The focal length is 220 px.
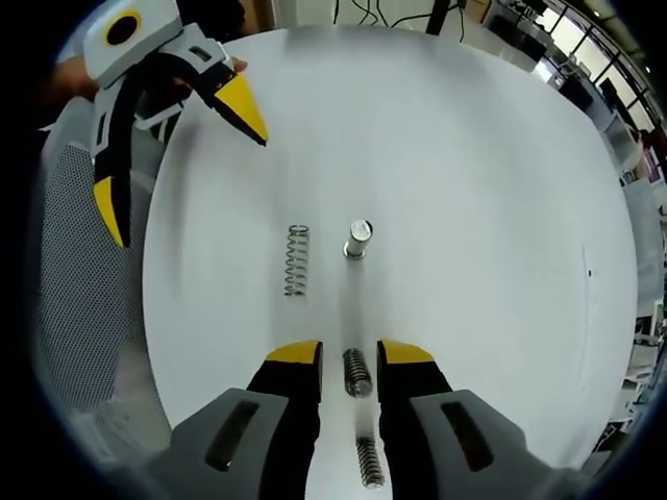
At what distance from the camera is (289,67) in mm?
215

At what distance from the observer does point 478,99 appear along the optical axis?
0.216 meters

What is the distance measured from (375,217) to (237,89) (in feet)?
0.461

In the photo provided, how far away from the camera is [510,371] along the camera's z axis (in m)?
0.145

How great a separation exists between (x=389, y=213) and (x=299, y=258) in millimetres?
79

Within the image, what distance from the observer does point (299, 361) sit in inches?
3.28

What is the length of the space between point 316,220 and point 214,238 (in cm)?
8.9

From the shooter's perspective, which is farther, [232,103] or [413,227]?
[413,227]

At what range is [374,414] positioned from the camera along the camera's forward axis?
0.138m

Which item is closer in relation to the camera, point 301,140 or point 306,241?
point 306,241

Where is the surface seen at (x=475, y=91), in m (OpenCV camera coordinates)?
(0.196, -0.227, 0.221)

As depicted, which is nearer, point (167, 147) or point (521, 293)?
point (521, 293)

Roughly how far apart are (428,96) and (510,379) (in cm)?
32.9

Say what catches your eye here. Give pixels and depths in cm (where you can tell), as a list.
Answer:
- bare pin (356,238): 11.1 cm
- loose spring (297,261): 16.3 cm
- sprung pin (356,371)

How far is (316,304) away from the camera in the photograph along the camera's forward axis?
0.157m

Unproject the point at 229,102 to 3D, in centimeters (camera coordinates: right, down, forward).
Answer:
(-7.1, -9.0, 10.4)

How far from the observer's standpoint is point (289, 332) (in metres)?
0.151

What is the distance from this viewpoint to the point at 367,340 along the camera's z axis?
152 millimetres
